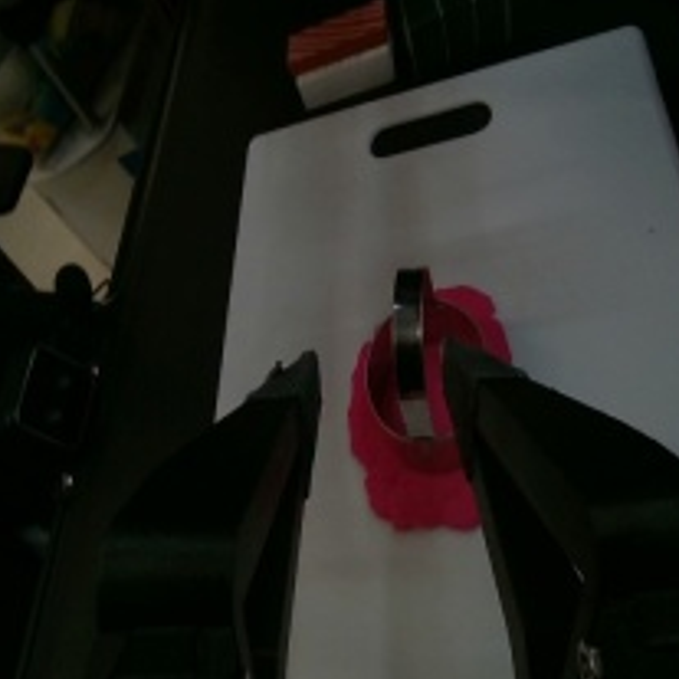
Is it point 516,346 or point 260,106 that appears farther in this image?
point 260,106

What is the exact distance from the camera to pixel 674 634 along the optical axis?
68 mm

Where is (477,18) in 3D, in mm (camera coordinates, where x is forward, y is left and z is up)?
(342, -95, 165)

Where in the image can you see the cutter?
[411, 339]

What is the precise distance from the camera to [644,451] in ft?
0.27

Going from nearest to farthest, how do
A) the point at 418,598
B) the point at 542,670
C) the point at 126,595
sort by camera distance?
the point at 126,595, the point at 542,670, the point at 418,598

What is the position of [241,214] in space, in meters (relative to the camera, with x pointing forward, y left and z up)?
(0.354, 0.068, 0.065)

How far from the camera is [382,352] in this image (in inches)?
10.41

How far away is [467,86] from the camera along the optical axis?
333 millimetres

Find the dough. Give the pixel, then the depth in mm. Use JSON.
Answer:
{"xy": [431, 444], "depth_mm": 232}

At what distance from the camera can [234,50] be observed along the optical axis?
0.44 m

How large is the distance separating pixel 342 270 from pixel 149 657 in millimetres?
245

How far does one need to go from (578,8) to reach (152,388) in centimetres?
33.4

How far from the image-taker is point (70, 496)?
0.31 m

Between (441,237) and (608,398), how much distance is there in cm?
11.0

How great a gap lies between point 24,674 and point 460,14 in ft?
1.28

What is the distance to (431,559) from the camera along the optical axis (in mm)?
228

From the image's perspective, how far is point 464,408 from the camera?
127 millimetres

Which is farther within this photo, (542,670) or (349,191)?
(349,191)
